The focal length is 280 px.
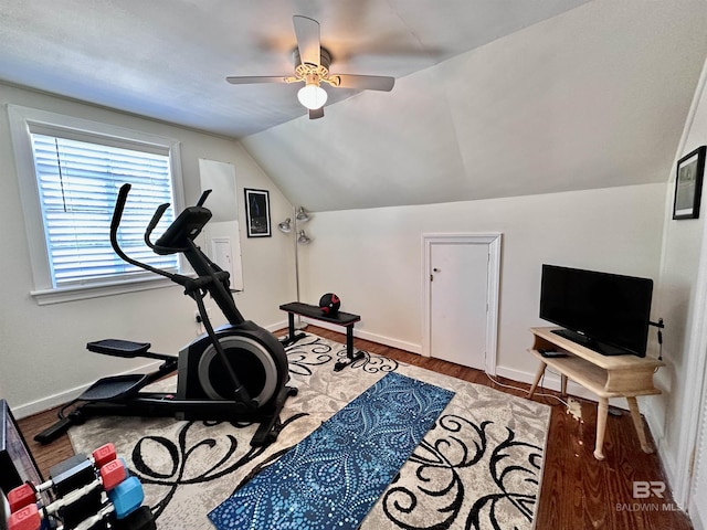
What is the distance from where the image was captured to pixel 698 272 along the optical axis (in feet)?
4.47

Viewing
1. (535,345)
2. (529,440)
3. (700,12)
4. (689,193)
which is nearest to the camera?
(700,12)

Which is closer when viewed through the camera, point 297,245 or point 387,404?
point 387,404

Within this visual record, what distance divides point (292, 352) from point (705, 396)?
9.94ft

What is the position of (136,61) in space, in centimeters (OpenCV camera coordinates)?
(-139, -130, 182)

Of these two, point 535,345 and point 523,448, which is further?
point 535,345

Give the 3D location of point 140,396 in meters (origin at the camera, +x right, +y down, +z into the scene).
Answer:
(-1.58, 0.98, 2.11)

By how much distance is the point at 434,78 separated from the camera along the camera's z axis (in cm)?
194

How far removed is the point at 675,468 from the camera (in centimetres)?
147

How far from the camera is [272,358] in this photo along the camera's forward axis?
2080mm

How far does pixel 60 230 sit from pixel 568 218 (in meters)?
4.08

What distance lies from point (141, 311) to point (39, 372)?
2.55 feet

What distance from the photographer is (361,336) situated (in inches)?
145

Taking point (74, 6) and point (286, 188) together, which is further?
point (286, 188)

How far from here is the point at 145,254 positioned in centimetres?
280

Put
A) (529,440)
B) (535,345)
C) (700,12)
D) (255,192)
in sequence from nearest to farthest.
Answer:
(700,12), (529,440), (535,345), (255,192)

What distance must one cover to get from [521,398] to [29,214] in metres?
4.11

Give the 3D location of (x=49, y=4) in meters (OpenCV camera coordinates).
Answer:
(-1.46, -1.25, 1.36)

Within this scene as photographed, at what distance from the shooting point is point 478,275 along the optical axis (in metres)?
2.73

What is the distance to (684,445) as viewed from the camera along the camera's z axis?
1.39m

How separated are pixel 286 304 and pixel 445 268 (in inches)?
81.5

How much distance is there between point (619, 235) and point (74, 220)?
4266 mm

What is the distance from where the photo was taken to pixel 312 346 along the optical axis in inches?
135
